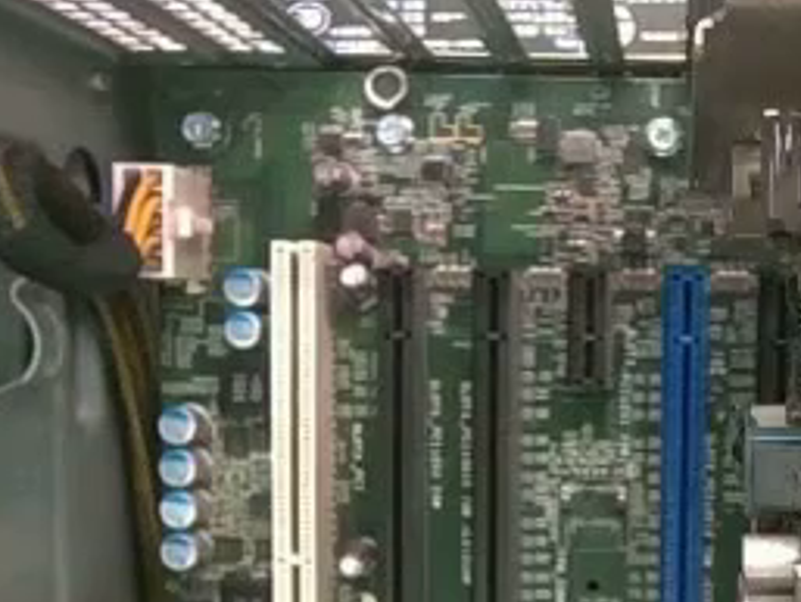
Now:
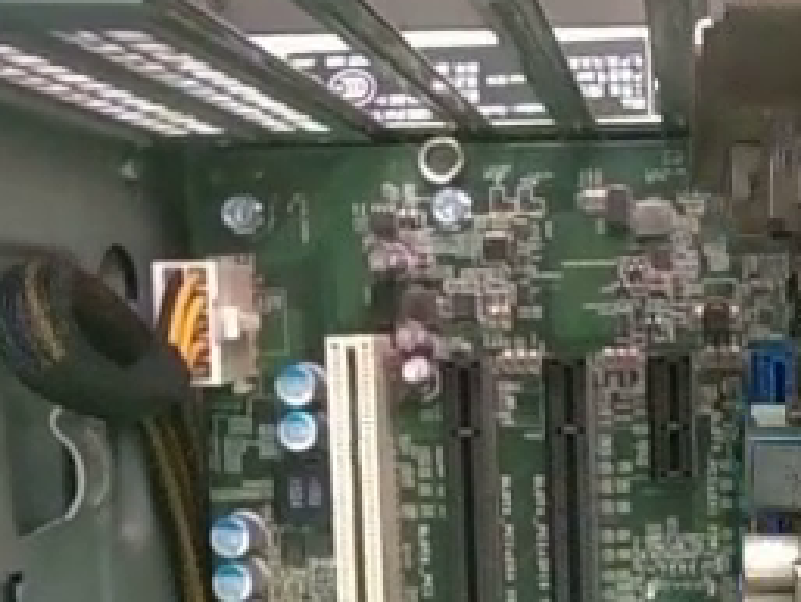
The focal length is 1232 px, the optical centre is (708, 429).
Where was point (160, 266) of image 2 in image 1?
[121, 166]
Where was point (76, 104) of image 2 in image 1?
[46, 5]
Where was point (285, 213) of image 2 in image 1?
[240, 131]
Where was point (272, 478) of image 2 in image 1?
[218, 375]
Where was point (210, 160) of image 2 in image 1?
[174, 78]
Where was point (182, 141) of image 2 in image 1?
[148, 59]
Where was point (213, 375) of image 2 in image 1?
[165, 269]
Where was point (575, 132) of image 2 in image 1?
[510, 66]
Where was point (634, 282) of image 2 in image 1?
[560, 206]
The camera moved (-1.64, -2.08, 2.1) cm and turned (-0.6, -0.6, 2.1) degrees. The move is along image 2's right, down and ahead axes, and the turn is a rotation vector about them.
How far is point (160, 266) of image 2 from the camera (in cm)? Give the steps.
Match in image 1: (121, 166)
Lens distortion: small
Corrected for the turn = (121, 166) rotated by (0.6, 0.6, -2.1) degrees = (126, 175)
Parallax in y = 175 - 266 = -91 px
Pixels from centre = 175 - 429 = -254 px
Depth = (focal length * move down - pixels from centre * move ahead) / parallax = (1232 * (-2.08) - (-254) * 2.1) / (-91) = (-2562.56 - (-533.4)) / (-91) = -2029.16 / (-91) = 22.3 cm
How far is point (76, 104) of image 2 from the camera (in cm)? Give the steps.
Match in image 1: (46, 5)
Lens distortion: too large to triangulate
Estimated depth: about 19.2 cm
